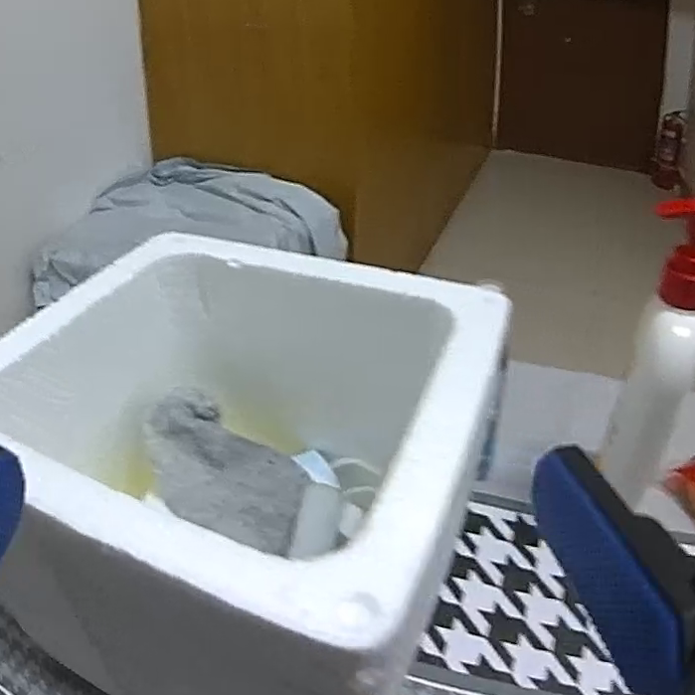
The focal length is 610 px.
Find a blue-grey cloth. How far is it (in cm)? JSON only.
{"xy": [185, 195], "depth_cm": 149.5}
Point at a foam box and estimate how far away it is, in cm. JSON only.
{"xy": [278, 662], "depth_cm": 13.2}
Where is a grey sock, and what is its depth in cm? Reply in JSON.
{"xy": [224, 482], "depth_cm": 27.5}
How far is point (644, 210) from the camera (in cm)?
273.5
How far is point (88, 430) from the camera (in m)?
0.263
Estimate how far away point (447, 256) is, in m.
2.354
